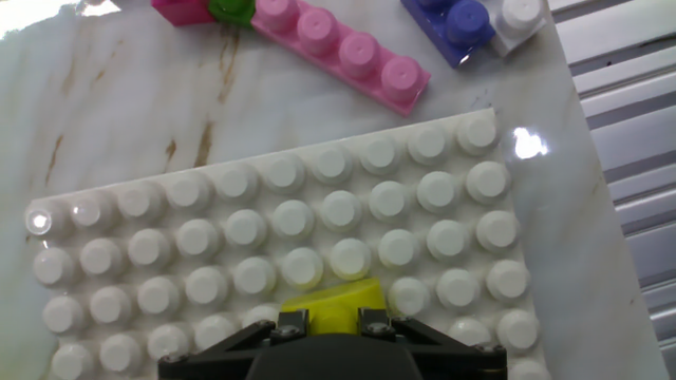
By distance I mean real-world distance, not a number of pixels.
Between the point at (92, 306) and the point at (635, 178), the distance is 38 cm.
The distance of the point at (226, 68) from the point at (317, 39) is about 8 cm.
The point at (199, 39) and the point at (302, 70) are 8 cm apart.
